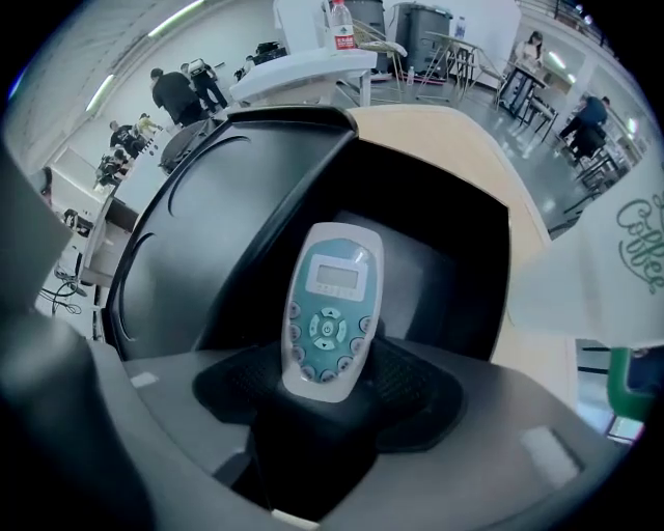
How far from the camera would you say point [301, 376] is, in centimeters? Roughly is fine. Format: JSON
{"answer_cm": 7}
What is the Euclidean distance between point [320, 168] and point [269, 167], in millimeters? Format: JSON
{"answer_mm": 32}
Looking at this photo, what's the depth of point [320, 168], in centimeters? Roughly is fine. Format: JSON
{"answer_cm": 8}
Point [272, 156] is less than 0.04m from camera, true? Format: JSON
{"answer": false}
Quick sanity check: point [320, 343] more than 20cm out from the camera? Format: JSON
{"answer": false}
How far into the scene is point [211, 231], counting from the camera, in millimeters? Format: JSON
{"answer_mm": 77}
